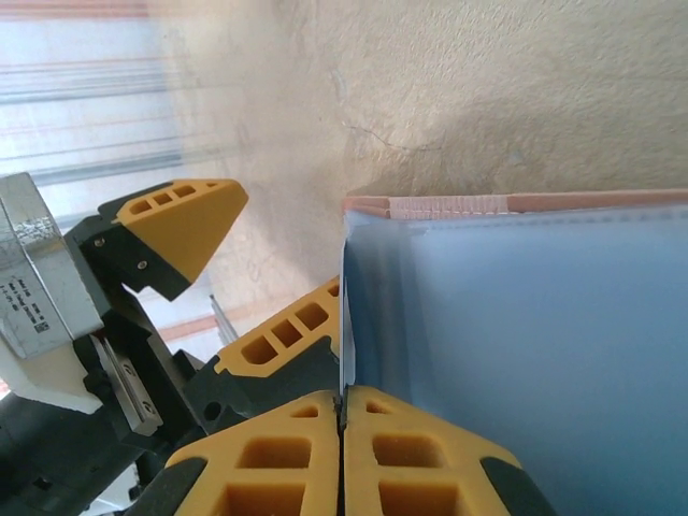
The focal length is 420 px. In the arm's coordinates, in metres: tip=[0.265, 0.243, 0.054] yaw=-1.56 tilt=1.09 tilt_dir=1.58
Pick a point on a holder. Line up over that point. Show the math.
Holder: at (516, 356)
Going straight down, the gripper lands at: (449, 365)
Gap right in the image ≈ 0.015 m
Gap up in the image ≈ 0.013 m
Image right, in the arm's axes = (cos(yaw), sin(yaw)) = (cos(-1.56), sin(-1.56)) = (0.011, -1.000)
Image up, in the arm's axes = (-sin(yaw), cos(yaw)) = (1.000, 0.011)
Move = gap right × image right + gap up × image up = 0.015 × (0.011, -1.000) + 0.013 × (1.000, 0.011) = (0.013, -0.015) m
New position = tip + move = (0.265, 0.243) + (0.013, -0.015) = (0.278, 0.228) m
Length of the move = √(0.013² + (-0.015)²) = 0.01985 m
Lined up already (within 0.02 m)? 0.01985 < 0.02, so yes
